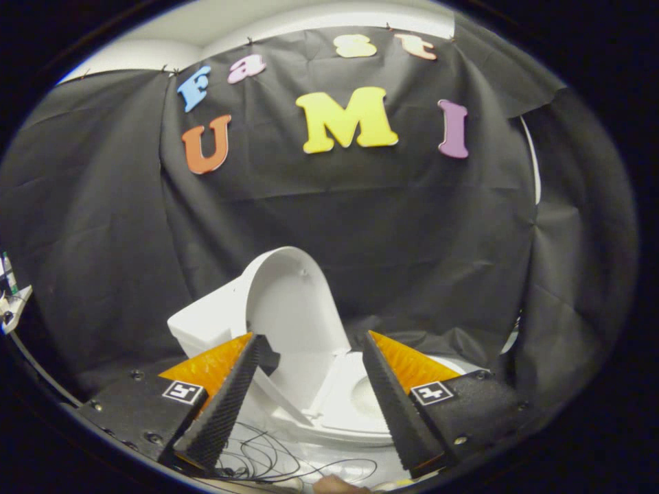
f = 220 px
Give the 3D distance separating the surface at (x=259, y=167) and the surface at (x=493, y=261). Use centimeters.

around 123.8 centimeters

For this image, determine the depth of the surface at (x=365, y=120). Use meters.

around 0.744 meters

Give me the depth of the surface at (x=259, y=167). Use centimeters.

around 92.9 centimeters

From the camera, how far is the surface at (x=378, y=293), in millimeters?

around 1121 millimeters

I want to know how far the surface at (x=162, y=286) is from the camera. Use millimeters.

around 987 millimeters

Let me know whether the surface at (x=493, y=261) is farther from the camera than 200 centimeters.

no

